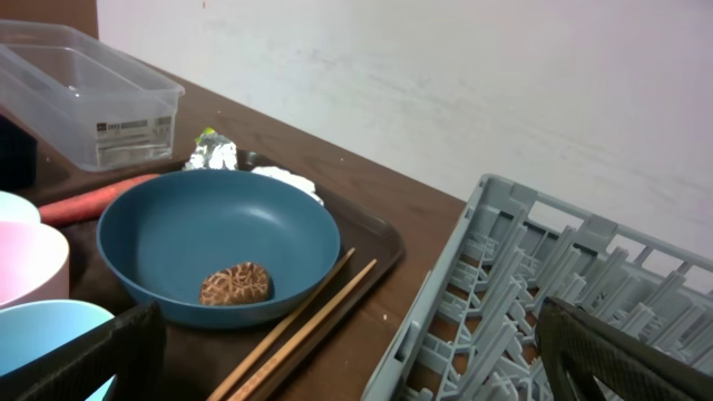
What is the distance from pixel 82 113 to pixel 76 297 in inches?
8.28

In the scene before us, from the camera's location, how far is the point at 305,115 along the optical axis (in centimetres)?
70.8

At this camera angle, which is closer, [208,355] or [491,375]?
[208,355]

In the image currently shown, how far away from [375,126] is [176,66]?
0.506m

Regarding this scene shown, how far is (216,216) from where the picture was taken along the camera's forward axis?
0.394 metres

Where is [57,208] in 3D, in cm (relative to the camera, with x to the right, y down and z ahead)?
(-27.3, 0.9, 33.1)

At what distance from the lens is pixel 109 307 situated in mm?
277

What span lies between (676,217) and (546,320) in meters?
0.570

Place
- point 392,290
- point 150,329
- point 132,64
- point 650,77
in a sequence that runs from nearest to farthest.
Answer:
point 150,329, point 392,290, point 650,77, point 132,64

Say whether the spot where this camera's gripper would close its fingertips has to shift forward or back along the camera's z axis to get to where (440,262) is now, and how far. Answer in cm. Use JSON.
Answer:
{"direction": "forward", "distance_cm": 17.5}

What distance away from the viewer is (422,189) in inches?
24.37

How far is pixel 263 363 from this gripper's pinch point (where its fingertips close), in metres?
0.207

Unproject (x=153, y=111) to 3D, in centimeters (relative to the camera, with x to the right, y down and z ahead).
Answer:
(-24.5, -10.6, 44.0)

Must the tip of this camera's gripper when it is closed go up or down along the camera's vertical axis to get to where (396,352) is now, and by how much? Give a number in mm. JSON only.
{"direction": "down", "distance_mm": 45}

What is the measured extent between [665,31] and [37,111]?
780 mm

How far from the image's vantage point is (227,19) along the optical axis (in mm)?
715

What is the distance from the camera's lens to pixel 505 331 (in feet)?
0.786

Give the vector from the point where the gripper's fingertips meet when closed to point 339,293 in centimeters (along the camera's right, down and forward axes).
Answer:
(-1.3, 5.6, 25.2)

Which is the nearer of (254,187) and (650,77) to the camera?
(254,187)

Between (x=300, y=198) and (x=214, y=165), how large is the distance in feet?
0.442

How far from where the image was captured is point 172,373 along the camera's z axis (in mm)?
246

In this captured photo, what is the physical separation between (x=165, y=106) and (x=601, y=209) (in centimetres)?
62.4

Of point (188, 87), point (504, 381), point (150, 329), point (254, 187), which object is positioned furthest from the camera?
point (188, 87)

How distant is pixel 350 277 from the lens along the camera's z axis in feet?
1.233

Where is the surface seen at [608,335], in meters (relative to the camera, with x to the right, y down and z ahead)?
(0.052, 0.028, 0.073)

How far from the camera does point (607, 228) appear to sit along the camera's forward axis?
1.407 feet

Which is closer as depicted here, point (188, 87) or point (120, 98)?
point (120, 98)
